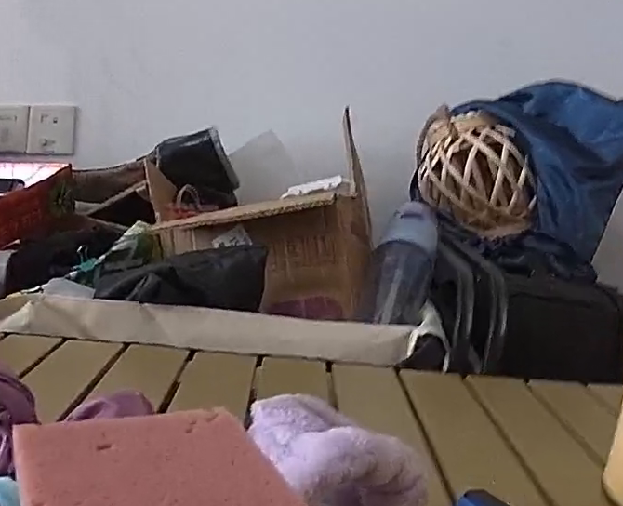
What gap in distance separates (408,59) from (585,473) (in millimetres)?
862

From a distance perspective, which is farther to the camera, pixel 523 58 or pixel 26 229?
pixel 523 58

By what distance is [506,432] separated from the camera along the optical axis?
18.50 inches

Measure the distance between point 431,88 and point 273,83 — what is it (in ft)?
0.87

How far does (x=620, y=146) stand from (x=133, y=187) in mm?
732

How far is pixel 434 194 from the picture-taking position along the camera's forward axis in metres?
1.05

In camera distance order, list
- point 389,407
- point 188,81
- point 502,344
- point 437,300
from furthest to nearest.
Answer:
point 188,81, point 437,300, point 502,344, point 389,407

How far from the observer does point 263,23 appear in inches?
44.04

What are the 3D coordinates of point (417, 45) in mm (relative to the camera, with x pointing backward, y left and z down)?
(-1128, -184, -353)

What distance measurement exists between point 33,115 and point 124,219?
306 millimetres

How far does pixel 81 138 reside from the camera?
1.14 meters

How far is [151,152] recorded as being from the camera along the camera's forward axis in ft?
3.76

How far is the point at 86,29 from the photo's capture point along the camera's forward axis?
1.11 metres

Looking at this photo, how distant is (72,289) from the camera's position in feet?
2.23

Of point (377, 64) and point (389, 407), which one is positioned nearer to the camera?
point (389, 407)

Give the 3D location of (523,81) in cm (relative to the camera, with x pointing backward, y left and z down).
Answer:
(-113.6, -36.8, -30.0)

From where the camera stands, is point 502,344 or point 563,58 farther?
point 563,58

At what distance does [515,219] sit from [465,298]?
42.1cm

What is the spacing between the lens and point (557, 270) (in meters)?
0.95

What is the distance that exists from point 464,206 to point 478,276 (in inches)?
15.61

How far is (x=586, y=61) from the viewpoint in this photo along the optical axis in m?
1.14

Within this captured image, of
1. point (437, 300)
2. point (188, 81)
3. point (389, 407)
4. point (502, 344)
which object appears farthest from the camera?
point (188, 81)

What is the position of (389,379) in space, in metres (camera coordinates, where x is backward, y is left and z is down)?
(-0.572, -0.066, 0.105)
